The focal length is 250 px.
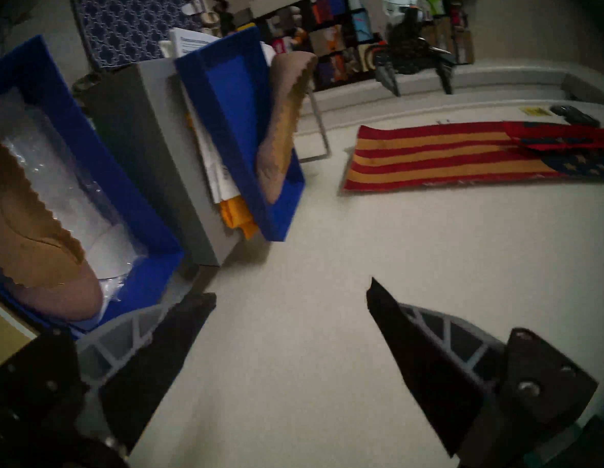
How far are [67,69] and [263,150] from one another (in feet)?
4.03

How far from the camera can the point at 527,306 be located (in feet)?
0.90

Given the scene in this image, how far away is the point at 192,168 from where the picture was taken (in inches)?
11.85

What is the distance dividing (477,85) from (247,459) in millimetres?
2035

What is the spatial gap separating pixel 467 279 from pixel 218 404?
0.37m

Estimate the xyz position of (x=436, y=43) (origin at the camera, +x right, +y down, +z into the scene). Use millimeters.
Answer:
(964, -1352, 1536)

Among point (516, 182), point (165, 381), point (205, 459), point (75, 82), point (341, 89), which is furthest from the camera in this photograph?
point (341, 89)

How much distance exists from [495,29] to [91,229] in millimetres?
2580

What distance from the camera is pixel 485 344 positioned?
6.6 cm

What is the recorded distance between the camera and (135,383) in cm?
6.0

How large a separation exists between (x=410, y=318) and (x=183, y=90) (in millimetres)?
324

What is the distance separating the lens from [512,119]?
2.288 feet

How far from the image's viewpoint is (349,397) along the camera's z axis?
262 mm

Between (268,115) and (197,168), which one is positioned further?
(268,115)

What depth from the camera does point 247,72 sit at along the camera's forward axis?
37.4 cm

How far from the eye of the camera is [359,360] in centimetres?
29.2

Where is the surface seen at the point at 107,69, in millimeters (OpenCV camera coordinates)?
(-962, -823, 1000)

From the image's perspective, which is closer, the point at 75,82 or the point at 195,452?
the point at 195,452

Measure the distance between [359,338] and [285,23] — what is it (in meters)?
2.32

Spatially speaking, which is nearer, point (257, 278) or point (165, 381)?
point (165, 381)

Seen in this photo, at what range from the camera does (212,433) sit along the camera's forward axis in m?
0.26

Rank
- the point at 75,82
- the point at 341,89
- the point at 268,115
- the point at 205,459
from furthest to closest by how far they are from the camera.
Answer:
1. the point at 341,89
2. the point at 75,82
3. the point at 268,115
4. the point at 205,459

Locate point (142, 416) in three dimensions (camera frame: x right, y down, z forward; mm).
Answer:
(-47, 54, 61)
